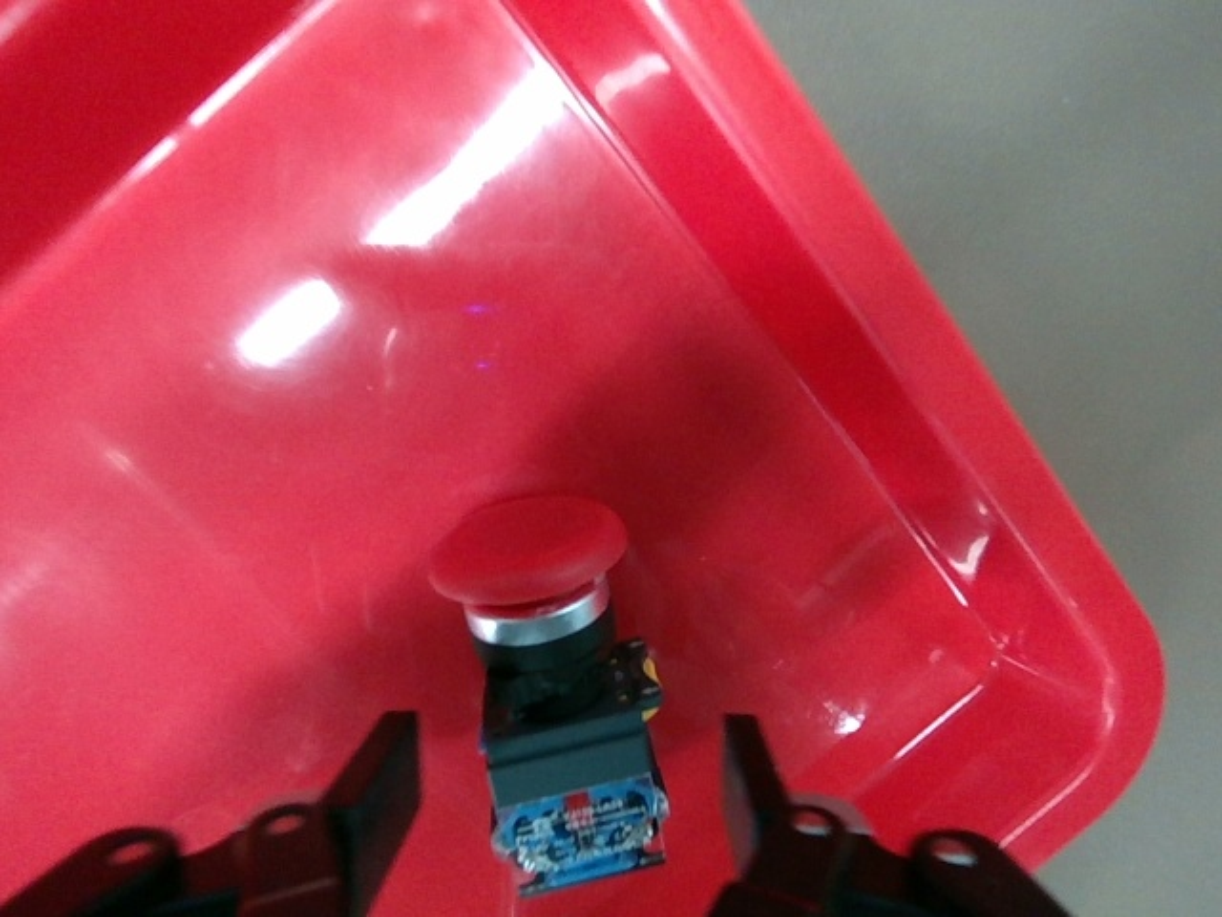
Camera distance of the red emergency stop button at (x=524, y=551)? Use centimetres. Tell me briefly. Somewhere near 14.2 cm.
